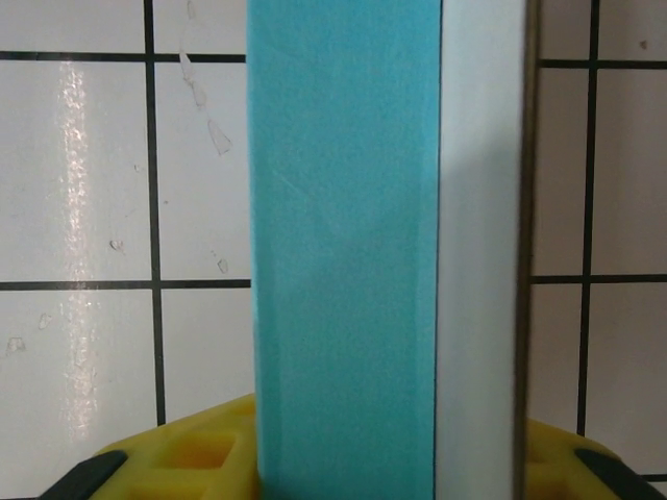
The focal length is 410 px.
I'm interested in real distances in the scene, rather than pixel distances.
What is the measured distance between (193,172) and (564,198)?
0.560 ft

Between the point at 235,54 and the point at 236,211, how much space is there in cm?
6.9

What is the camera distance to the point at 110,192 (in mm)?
181

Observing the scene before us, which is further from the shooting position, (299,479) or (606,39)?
(606,39)

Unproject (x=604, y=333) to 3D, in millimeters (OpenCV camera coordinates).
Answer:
(131, 38, 197)

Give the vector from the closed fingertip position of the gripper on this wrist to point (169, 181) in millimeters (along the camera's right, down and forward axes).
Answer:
(-75, -67, 89)

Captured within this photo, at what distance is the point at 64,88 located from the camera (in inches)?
6.96

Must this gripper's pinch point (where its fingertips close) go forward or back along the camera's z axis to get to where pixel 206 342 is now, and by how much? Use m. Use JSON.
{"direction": "forward", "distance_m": 0.094}

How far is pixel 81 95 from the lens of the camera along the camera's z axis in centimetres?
17.7

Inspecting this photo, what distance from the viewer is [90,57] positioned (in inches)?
6.96

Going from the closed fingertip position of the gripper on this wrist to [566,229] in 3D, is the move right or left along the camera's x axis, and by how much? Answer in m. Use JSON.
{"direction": "right", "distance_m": 0.108}

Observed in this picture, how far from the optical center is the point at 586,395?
199 mm

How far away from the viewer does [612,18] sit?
0.614ft

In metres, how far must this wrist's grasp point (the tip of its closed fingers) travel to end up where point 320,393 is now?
0.039

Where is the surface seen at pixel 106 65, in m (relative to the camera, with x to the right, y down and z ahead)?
(-0.098, -0.082, 0.177)

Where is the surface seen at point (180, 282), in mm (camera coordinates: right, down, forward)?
(-69, 13, 185)

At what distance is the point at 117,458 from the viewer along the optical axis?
6.1 centimetres

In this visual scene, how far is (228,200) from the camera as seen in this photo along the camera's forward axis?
184 millimetres

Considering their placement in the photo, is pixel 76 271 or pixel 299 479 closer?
pixel 299 479

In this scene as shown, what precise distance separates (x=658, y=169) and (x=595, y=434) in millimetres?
132

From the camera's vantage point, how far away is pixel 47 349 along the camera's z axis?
18.4 cm

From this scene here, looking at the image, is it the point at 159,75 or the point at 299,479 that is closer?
the point at 299,479

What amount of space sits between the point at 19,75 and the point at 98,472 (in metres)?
0.190

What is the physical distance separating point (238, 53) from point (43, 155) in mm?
96

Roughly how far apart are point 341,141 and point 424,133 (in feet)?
0.036
